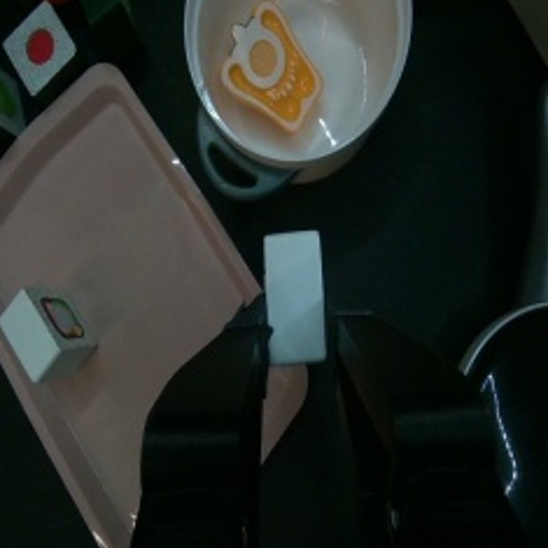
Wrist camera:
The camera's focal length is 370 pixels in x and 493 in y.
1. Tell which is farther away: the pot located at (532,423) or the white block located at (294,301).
The pot
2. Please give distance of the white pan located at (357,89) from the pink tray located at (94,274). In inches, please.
7.7 in
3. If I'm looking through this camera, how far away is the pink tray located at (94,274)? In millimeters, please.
249 mm
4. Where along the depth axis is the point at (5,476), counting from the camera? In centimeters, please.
24.5 cm
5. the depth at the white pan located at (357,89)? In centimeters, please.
22.7 cm
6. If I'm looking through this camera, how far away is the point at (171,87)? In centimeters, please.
25.5 cm
